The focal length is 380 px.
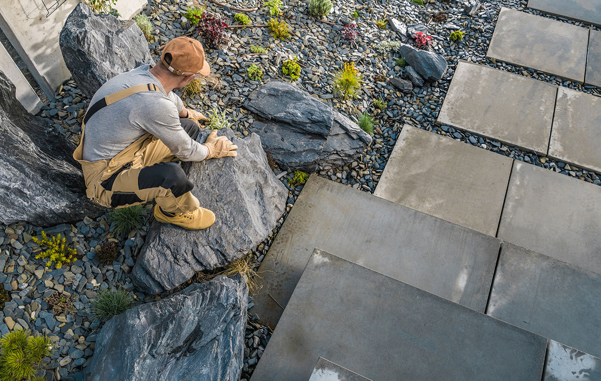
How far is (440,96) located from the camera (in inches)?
223

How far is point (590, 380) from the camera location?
2.67m

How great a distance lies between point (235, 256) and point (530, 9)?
7.41 meters

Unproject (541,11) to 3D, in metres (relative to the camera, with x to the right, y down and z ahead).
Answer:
(4.53, -3.35, 7.07)

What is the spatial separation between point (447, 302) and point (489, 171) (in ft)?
7.77

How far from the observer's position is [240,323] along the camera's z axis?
3.03 metres

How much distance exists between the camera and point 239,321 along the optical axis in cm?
302

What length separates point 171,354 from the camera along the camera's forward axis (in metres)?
2.69

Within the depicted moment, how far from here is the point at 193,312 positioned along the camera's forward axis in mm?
2873

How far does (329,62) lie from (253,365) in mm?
4287

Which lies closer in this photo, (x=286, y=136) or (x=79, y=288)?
(x=79, y=288)

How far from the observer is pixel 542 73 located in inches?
237

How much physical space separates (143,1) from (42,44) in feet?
5.79

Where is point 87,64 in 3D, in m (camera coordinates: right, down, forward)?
(-2.11, -1.25, 3.74)

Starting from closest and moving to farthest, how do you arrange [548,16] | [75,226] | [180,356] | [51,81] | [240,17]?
[180,356] → [75,226] → [51,81] → [240,17] → [548,16]

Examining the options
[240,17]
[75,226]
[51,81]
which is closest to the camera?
[75,226]

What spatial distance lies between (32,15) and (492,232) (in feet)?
17.8

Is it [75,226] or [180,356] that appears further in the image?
[75,226]

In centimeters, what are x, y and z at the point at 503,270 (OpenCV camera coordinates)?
(202, 80, 374)

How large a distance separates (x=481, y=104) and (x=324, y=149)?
2.70 m

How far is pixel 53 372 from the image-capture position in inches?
111

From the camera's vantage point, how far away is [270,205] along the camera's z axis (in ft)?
12.8

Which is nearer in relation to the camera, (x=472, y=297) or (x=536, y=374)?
(x=536, y=374)
